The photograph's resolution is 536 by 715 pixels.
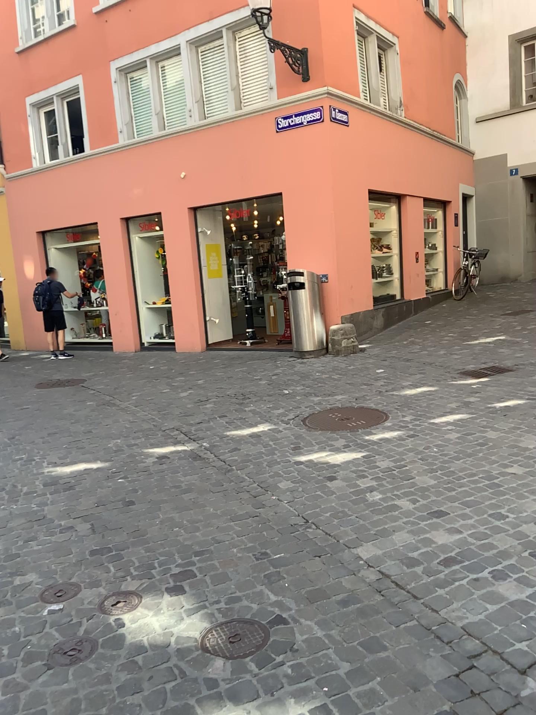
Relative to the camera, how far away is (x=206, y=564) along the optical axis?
2.79 metres

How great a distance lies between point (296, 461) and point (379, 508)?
105 cm

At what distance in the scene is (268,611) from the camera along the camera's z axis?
2.36 meters

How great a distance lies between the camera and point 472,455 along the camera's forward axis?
3900 mm

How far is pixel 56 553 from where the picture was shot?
3.00m

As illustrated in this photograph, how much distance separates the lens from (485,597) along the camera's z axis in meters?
2.33

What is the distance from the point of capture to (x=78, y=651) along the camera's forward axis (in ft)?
7.15

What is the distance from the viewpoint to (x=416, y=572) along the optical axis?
2572mm

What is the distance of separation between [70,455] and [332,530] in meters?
2.57

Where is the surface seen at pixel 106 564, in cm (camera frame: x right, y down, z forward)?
(-77, 99, 284)

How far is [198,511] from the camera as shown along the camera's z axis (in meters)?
3.45

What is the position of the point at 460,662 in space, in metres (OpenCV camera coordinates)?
(0.64, 1.02, 1.99)

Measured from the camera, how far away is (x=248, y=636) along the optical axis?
2199mm

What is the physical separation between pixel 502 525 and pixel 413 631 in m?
0.95

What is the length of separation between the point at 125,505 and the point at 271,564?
47.7 inches

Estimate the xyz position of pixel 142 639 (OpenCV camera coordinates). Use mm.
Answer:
(-471, 1056, 2219)
